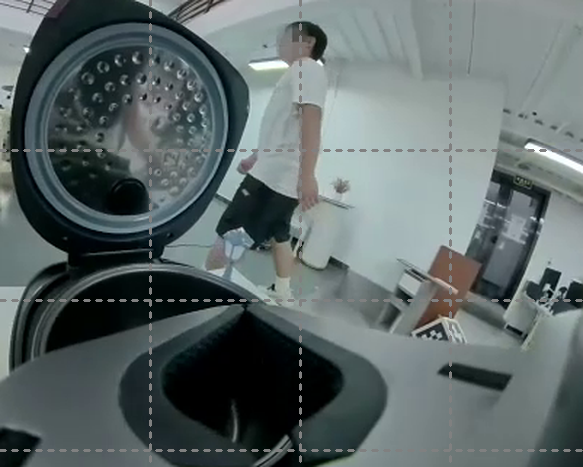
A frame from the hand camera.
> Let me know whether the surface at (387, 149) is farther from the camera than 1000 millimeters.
yes
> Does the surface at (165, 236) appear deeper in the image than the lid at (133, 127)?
yes
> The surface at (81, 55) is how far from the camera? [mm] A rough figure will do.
88 millimeters
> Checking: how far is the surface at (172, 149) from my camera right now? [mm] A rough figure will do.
221 millimeters
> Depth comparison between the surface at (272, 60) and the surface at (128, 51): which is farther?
the surface at (272, 60)
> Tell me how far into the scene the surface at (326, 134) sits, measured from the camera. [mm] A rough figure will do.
2722 millimeters
